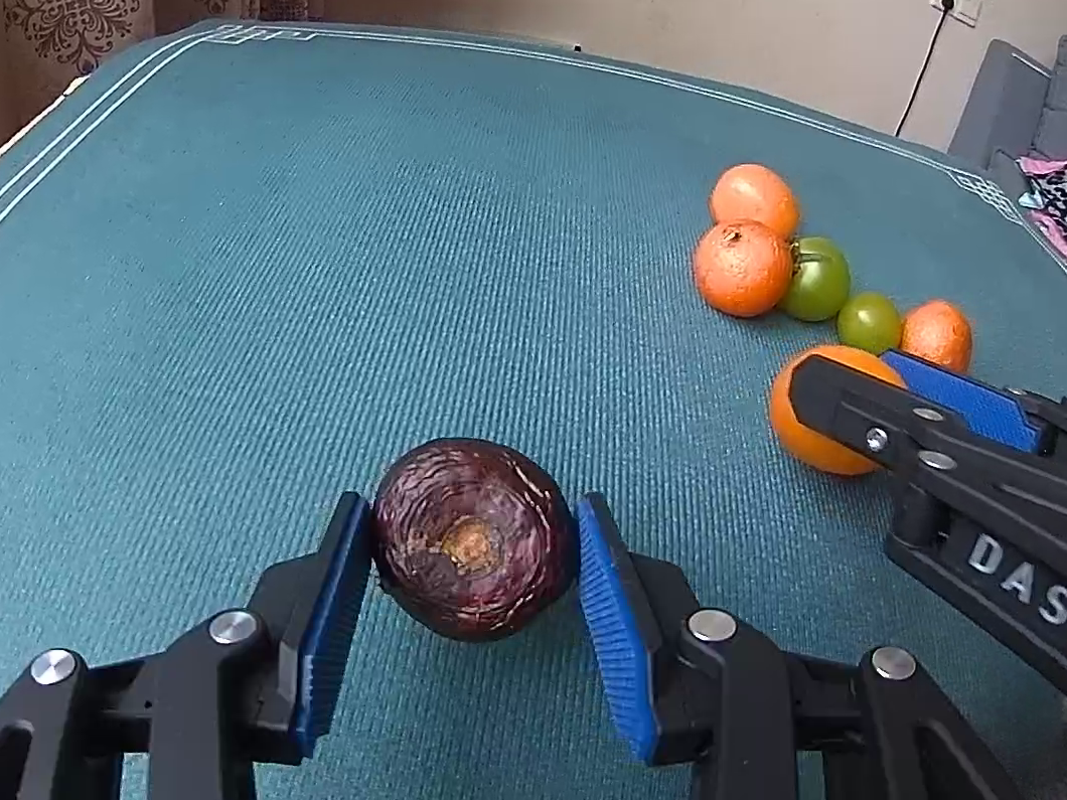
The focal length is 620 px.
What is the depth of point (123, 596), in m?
0.13
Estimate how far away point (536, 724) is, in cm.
12.4
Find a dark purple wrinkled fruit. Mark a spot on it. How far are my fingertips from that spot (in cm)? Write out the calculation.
Where the fingertips would meet: at (467, 518), depth ≈ 13.1 cm
Dark purple wrinkled fruit: at (471, 524), depth ≈ 11.3 cm
Ahead = object depth - fingertip depth = 11.3 - 13.1 = -1.8 cm
Right of the fingertips ≈ 0.1 cm
Down from the fingertips ≈ -0.3 cm
Total distance = sqrt(ahead^2 + right^2 + down^2) = sqrt((-1.8)^2 + 0.1^2 + (-0.3)^2) = 1.8 cm
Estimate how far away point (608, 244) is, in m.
0.25
